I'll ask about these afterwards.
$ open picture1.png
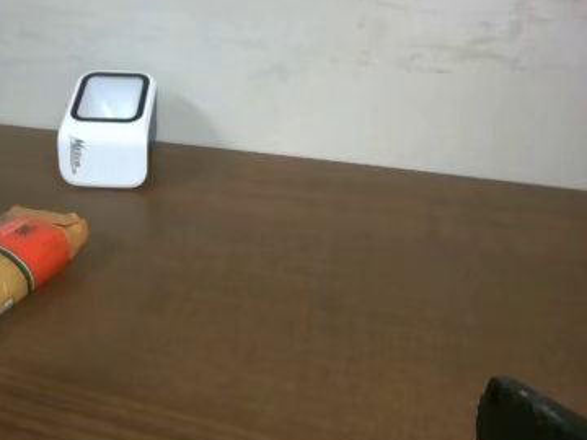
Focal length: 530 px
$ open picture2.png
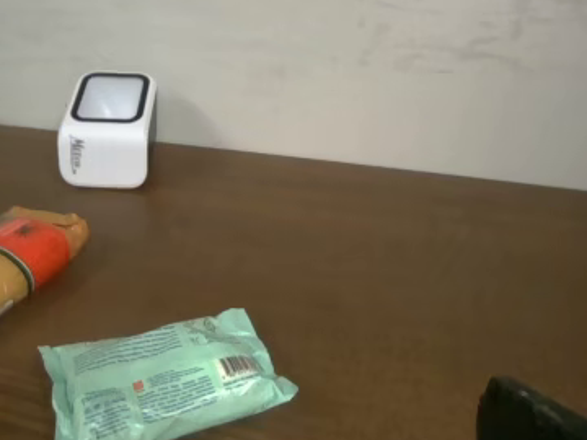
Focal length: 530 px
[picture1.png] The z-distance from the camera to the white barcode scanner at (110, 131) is 21 inches.
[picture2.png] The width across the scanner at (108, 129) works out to 3 inches.
